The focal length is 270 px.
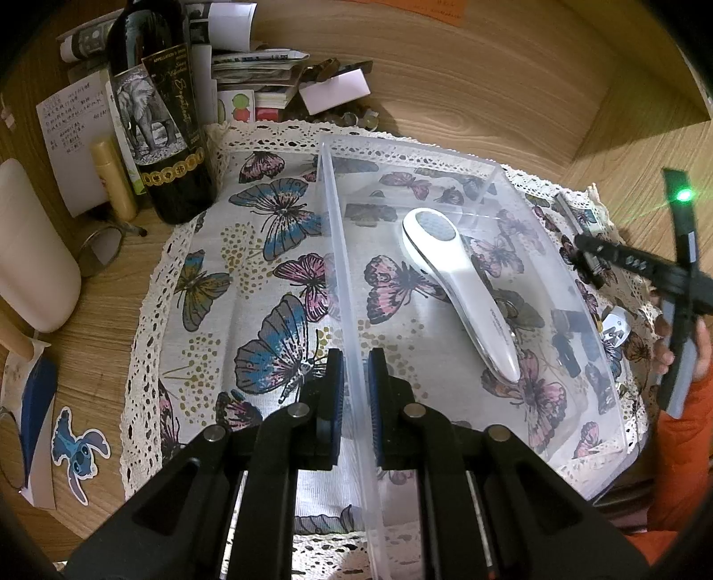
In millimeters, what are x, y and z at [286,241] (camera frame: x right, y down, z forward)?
(-56, -37, 210)

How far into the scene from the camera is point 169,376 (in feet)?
0.45

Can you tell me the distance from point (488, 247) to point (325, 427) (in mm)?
241

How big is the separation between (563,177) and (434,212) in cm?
44.5

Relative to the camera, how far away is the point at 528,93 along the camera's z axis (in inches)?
11.09

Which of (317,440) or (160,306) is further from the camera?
(160,306)

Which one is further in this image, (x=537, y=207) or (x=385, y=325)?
(x=537, y=207)

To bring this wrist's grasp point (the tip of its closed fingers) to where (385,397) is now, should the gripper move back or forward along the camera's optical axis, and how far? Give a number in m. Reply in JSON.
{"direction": "back", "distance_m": 0.046}

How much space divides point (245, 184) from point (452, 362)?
9.58 inches

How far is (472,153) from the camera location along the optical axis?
1.264ft

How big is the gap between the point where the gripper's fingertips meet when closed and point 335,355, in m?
0.03

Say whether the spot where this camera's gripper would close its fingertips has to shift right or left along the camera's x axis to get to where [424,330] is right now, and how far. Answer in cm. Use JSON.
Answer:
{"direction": "right", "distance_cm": 4.8}

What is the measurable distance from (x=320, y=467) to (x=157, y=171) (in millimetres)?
234

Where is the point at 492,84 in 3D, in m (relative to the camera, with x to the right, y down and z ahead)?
(0.199, -0.298, 0.280)

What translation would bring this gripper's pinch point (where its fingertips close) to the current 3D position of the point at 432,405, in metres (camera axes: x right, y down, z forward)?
(0.048, 0.040, 0.028)

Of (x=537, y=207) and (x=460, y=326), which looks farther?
(x=537, y=207)

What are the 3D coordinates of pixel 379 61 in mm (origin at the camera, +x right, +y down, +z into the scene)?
(29, -291, 262)

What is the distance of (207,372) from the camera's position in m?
0.14

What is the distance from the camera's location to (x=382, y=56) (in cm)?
25.7

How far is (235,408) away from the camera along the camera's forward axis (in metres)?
0.14

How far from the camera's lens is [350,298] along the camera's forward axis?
0.11 meters

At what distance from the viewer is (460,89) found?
0.29m

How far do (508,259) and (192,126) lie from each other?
12.44 inches

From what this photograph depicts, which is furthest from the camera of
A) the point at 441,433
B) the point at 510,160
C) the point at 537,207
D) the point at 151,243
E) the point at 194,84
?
the point at 510,160

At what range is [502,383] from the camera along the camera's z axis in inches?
6.80

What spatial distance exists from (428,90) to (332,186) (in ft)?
0.95

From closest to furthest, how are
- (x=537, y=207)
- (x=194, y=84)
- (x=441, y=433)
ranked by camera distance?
(x=441, y=433), (x=194, y=84), (x=537, y=207)
